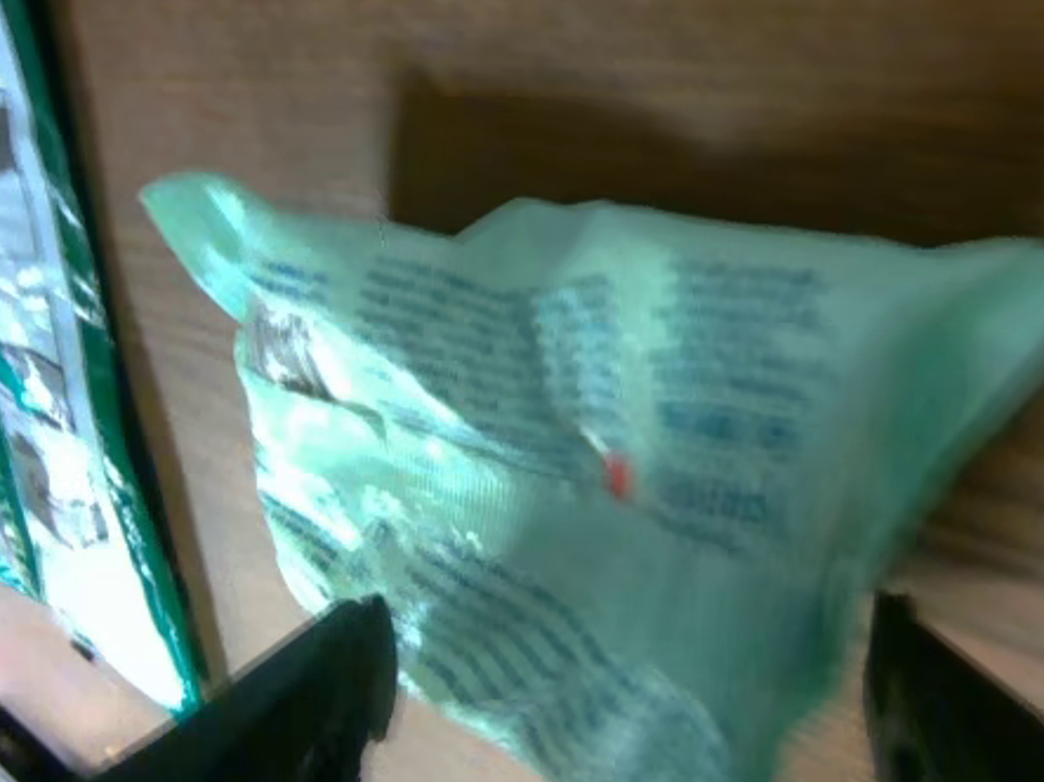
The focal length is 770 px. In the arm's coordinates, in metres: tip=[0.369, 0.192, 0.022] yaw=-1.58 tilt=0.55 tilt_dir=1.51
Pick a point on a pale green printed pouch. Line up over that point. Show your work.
Pale green printed pouch: pixel (623, 415)
Spot straight below the gripper: (606, 647)
Gap right in the picture ≈ 0.000 m
Gap up in the picture ≈ 0.031 m
Picture right, in the arm's axes = (cos(yaw), sin(yaw)) = (cos(-1.58), sin(-1.58)) = (-0.009, -1.000)
Picture up, in the arm's axes = (-sin(yaw), cos(yaw)) = (1.000, -0.009)
Move = gap right * picture right + gap up * picture up = 0.000 * (-0.009, -1.000) + 0.031 * (1.000, -0.009) = (0.031, 0.000) m
New position = tip + move = (0.369, 0.192) + (0.031, 0.000) = (0.400, 0.192) m
Length of the move = sqrt(0.031^2 + 0.000^2) = 0.031 m
Already lined up (within 0.02 m)? 0.031 >= 0.02, so no
